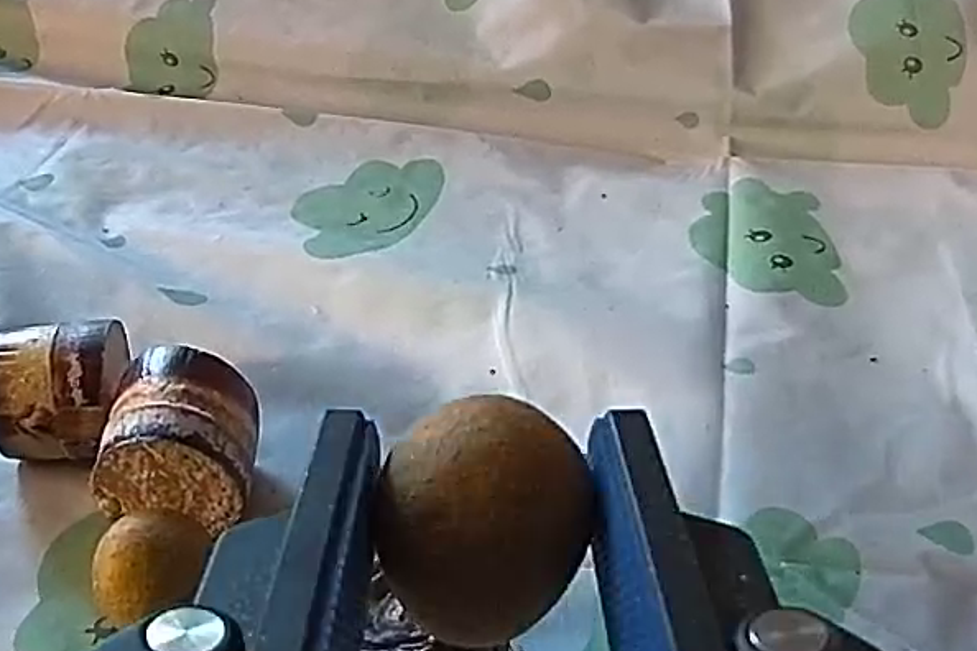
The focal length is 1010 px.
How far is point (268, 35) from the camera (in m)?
0.384
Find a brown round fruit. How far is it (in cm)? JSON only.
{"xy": [484, 495], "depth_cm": 10.4}
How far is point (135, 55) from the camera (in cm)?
39.7
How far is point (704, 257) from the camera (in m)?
0.284
